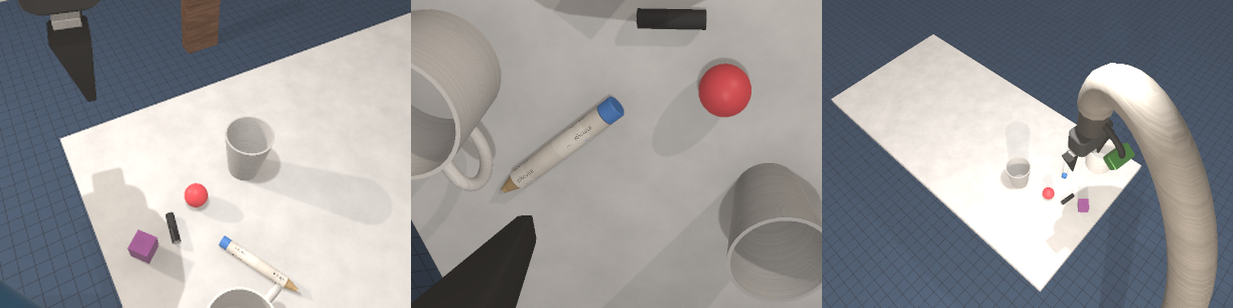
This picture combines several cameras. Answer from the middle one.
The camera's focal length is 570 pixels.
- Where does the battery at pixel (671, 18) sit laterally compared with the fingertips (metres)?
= left 0.024
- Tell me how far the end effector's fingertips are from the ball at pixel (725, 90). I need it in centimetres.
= 30.5
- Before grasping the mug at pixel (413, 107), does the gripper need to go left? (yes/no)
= Yes.
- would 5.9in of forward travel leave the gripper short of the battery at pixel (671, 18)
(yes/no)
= Yes.
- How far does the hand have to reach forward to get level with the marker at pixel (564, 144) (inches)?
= 12.1
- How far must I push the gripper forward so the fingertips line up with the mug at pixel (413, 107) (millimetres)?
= 319
